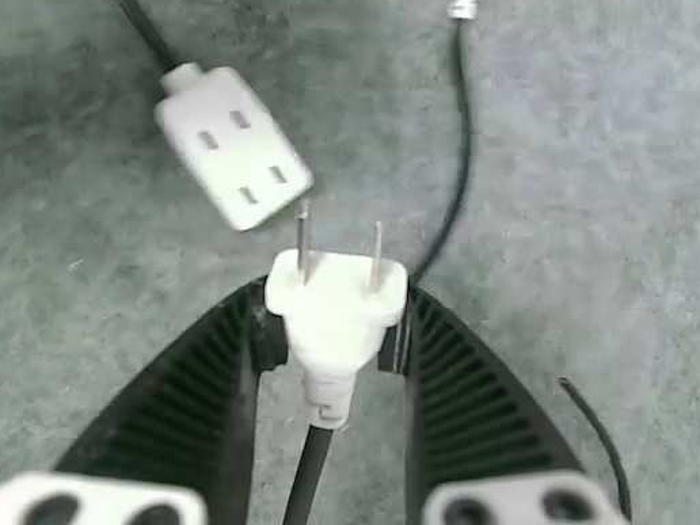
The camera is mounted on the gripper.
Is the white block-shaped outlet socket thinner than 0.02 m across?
No.
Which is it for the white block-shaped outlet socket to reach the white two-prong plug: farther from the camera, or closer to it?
Closer.
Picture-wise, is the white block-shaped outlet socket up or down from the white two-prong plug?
Up.
